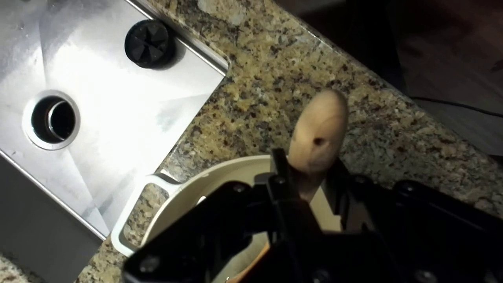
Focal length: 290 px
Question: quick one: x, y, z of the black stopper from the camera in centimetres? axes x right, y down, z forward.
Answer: (-17.9, -16.7, 49.4)

